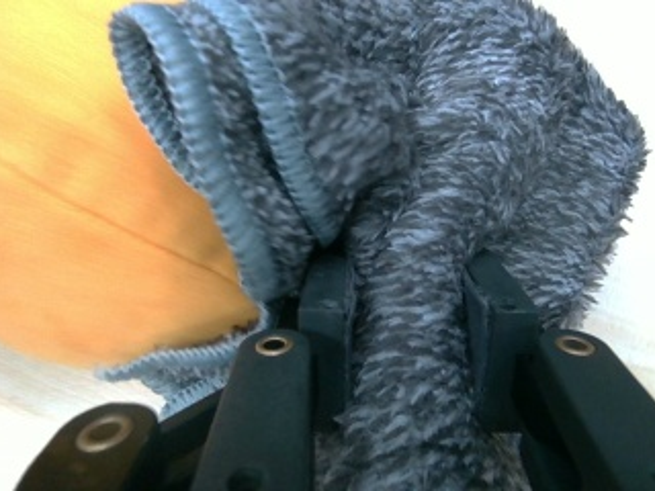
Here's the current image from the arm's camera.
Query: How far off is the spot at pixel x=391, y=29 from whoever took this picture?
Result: 9.2 cm
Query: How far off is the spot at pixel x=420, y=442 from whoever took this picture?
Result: 7.2 cm
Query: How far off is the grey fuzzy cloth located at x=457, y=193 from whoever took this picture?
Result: 8.6 cm
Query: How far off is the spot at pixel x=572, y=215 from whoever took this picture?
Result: 10.2 cm
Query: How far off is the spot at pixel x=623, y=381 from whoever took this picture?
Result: 5.8 cm
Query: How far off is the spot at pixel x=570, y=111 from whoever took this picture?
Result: 10.9 cm
